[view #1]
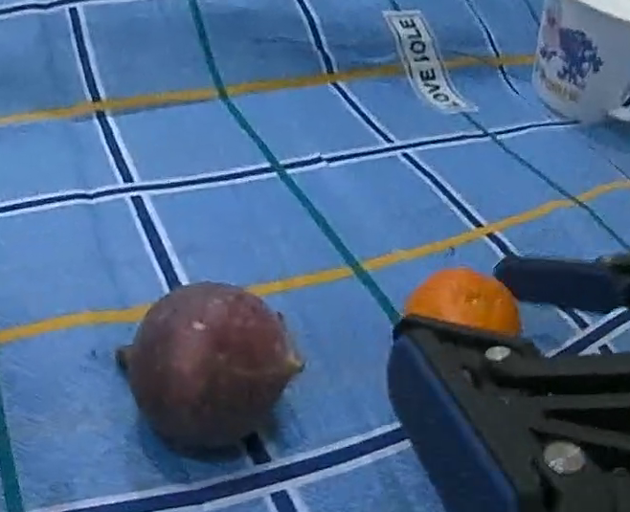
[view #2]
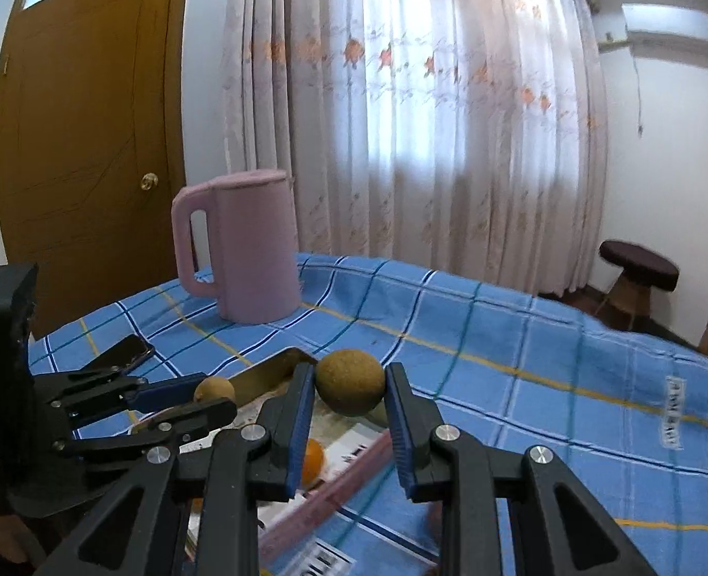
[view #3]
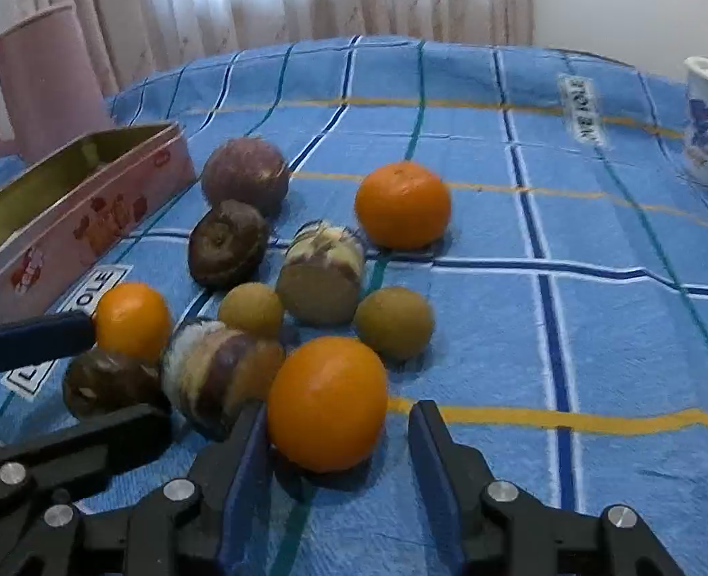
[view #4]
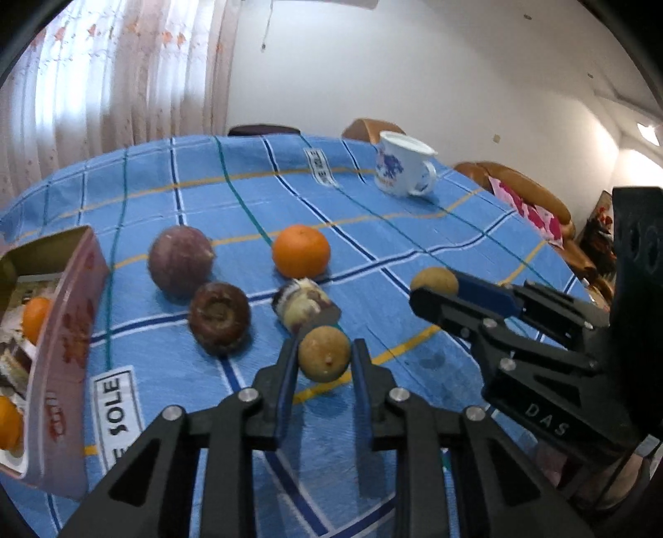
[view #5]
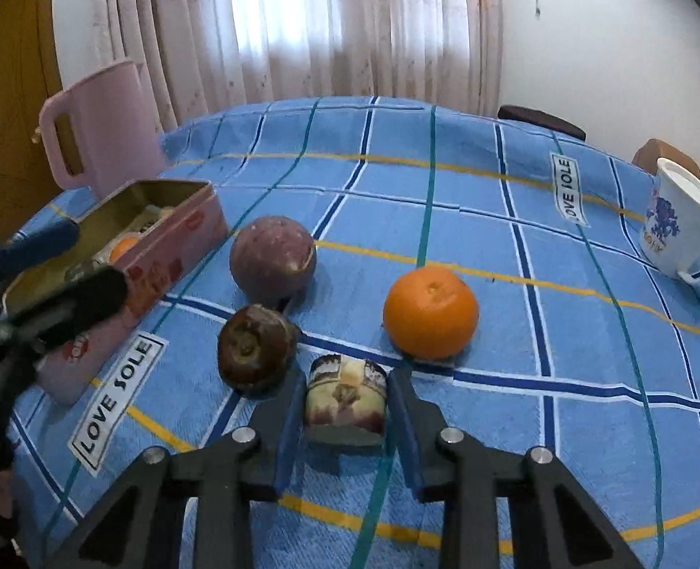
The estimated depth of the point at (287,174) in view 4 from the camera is 36.9 cm.
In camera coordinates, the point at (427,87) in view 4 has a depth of 177.5 cm.
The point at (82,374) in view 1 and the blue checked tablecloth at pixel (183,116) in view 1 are 18.6 cm apart.
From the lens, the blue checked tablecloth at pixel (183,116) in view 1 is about 32.9 cm away.
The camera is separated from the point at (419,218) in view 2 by 128.1 cm.
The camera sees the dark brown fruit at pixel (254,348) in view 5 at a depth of 13.1 cm.
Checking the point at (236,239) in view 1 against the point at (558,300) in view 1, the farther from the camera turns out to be the point at (236,239) in view 1.
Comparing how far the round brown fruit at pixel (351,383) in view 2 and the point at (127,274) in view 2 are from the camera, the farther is the point at (127,274) in view 2.
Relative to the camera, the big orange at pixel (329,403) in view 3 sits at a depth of 10.3 cm.
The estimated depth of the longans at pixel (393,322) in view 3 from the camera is 14.0 cm.
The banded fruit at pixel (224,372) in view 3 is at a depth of 11.3 cm.
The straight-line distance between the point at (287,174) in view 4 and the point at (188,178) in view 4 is 15.3 cm.
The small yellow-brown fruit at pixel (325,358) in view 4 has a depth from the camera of 10.9 cm.
